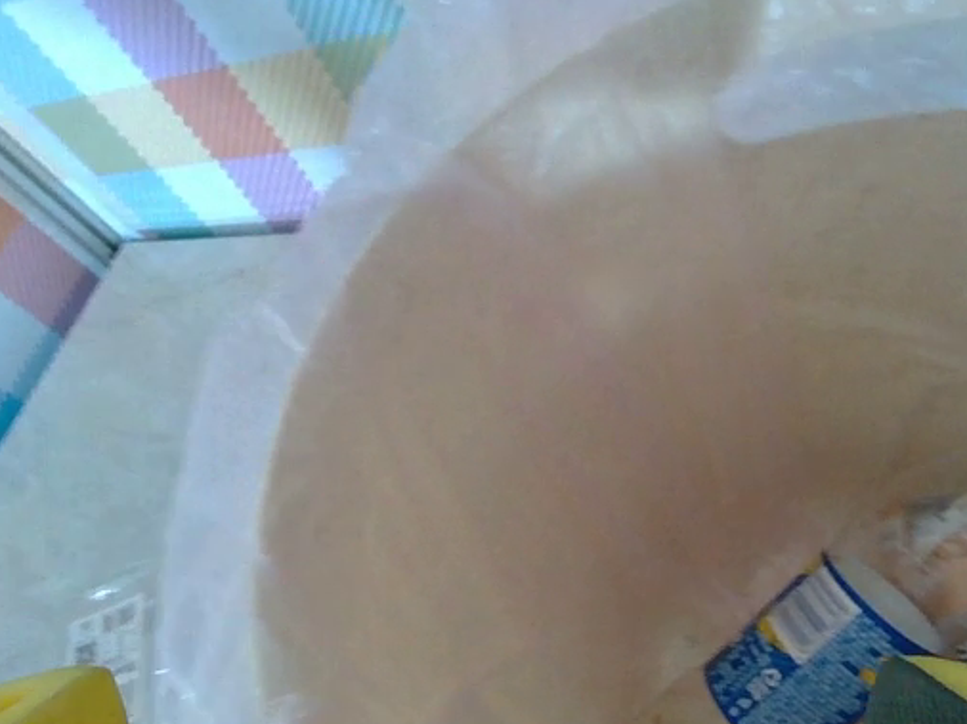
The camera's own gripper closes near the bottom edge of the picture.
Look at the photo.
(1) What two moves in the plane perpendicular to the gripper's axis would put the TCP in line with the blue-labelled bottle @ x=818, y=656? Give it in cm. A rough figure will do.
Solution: 12 cm right and 13 cm down
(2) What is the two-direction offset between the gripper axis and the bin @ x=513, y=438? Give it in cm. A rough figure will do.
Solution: 1 cm right and 5 cm down
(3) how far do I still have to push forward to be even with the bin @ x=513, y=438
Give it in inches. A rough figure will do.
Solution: 6 in
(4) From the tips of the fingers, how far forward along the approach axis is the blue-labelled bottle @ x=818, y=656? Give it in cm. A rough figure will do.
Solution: 15 cm
